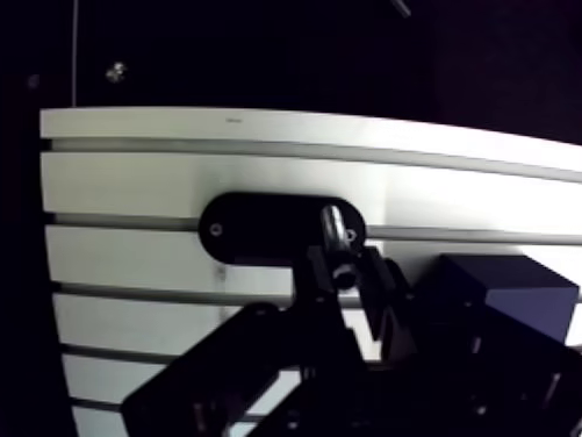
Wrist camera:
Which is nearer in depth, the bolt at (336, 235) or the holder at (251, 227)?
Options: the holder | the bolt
the bolt
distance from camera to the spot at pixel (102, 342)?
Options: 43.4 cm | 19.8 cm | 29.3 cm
29.3 cm
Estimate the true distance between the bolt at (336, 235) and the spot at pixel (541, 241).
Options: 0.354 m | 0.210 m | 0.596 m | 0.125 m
0.210 m
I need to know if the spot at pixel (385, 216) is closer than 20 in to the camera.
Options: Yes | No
Yes
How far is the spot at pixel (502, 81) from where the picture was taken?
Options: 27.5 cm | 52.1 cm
27.5 cm
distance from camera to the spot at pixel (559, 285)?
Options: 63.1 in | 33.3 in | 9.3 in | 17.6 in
9.3 in
